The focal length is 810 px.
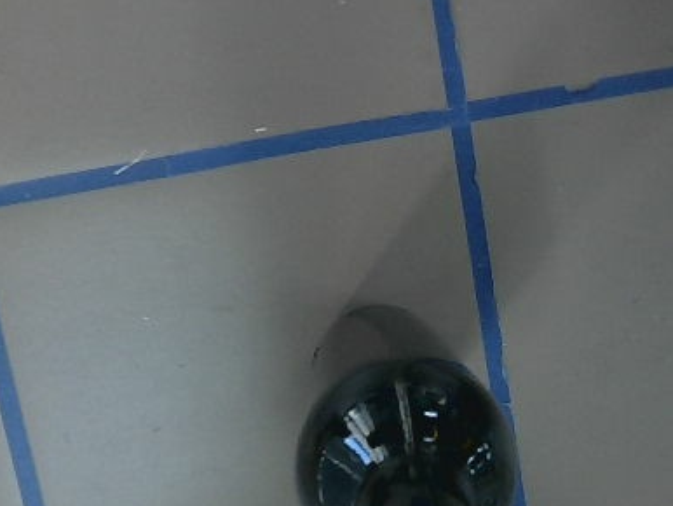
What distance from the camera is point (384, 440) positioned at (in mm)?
240

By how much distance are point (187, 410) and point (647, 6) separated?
11.90 inches

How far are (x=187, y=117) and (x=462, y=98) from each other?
0.133 metres

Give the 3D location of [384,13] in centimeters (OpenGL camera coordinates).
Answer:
(2.3, 11.4, -39.2)

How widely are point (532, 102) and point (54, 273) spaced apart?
0.247 meters

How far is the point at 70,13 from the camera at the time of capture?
1.282ft

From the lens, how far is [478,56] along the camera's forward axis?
0.394 meters

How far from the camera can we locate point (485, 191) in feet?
1.308

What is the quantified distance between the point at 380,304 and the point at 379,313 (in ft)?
0.055

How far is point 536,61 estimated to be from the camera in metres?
0.394

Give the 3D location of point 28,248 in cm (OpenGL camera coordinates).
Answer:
(-14.7, 0.2, -39.9)

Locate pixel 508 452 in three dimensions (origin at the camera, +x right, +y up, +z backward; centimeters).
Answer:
(5.6, -6.5, -25.7)

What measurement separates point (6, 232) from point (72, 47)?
9.3 cm

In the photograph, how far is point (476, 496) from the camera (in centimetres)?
23.8

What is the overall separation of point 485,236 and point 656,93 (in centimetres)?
11.0

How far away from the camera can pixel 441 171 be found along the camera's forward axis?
39.8 centimetres

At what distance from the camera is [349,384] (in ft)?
0.859

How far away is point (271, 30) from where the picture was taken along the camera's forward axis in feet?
1.286
